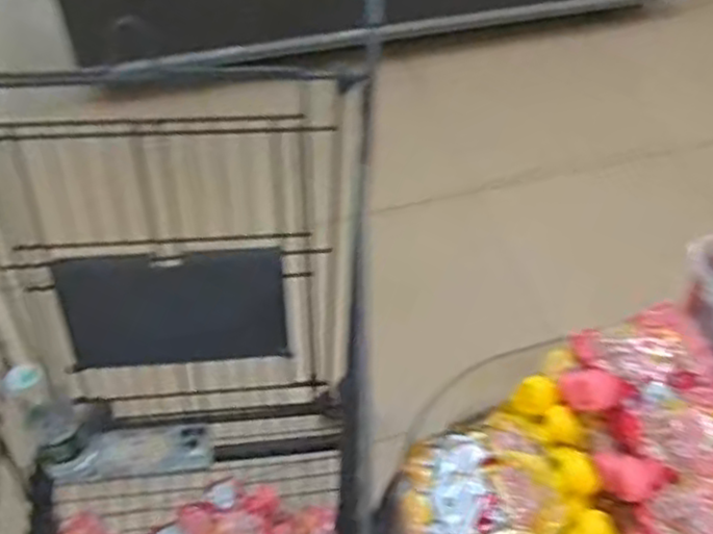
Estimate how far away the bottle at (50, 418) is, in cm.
91.7
